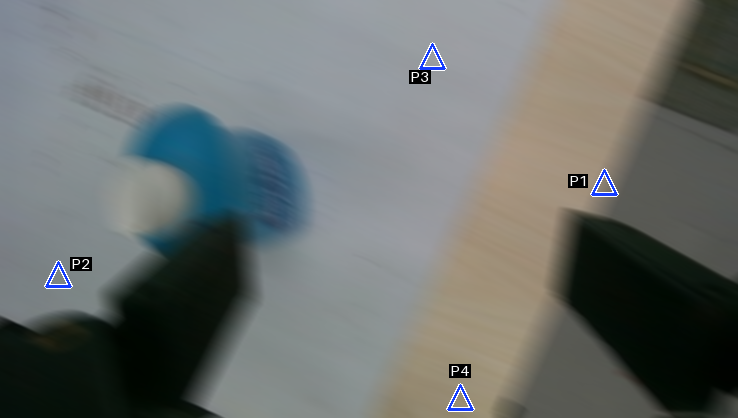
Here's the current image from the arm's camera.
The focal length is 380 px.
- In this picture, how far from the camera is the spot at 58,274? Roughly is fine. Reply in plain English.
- Depth: 365 mm.
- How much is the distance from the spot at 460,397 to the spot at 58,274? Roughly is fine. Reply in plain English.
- About 408 mm.
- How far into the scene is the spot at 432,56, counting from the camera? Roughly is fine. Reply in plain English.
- The depth is 336 mm.
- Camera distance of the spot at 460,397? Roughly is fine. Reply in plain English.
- 363 mm from the camera.
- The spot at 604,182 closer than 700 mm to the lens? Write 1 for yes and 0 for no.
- 1
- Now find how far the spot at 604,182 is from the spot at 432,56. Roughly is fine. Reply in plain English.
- Estimated: 196 mm.
